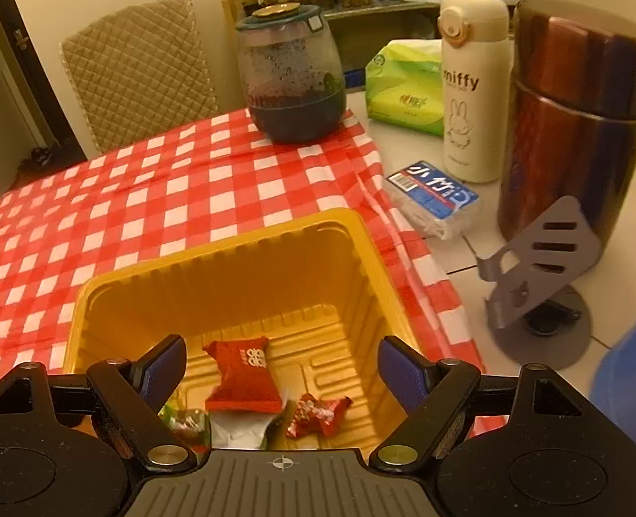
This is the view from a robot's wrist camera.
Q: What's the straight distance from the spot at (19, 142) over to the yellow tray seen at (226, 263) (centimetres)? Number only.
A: 314.0
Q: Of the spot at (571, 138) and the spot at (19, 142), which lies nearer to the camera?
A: spot at (571, 138)
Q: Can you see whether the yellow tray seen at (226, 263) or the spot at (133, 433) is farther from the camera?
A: yellow tray seen at (226, 263)
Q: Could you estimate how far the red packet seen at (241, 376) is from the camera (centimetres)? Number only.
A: 23.4
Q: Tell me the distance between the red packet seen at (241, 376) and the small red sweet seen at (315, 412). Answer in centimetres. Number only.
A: 5.2
